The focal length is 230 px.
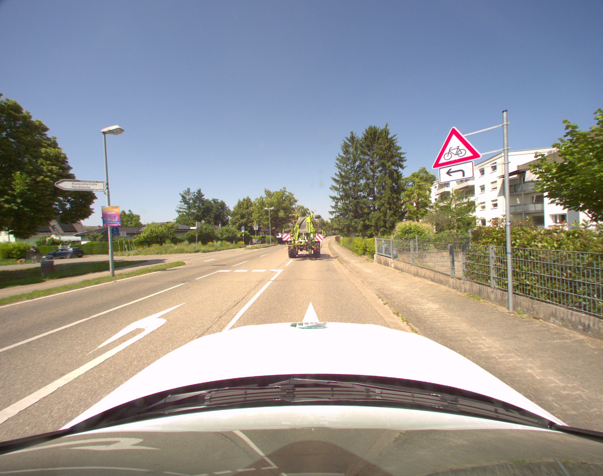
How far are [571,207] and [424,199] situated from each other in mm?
42092

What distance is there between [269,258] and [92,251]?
3752cm

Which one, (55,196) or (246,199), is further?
(246,199)

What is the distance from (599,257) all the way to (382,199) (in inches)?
1316

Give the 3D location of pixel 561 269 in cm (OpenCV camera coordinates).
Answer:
(381, 48, 336)

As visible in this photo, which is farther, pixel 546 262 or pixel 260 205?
pixel 260 205

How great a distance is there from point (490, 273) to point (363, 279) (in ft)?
12.2

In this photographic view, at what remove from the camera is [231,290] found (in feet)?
21.7

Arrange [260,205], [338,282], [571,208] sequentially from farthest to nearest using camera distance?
[260,205]
[338,282]
[571,208]

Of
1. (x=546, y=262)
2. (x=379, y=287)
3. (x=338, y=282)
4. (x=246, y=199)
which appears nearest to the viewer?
(x=546, y=262)

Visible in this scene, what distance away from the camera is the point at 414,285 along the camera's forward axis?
6531mm

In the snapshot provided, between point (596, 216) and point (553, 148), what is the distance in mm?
1304

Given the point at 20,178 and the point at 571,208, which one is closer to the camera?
the point at 571,208

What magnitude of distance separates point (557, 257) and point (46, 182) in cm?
1944

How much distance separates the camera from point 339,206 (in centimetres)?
3715

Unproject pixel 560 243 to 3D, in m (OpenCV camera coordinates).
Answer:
(3.83, 0.10, 3.39)

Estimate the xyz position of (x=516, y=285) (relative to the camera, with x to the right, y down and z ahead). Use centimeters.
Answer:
(384, 88, 411)

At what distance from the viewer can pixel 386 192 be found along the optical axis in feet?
113

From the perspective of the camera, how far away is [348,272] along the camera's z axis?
981cm

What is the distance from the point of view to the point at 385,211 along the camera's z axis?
34908mm

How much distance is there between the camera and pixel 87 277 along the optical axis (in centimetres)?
1108

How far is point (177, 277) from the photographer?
9133 millimetres

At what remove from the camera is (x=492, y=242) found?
4954 mm
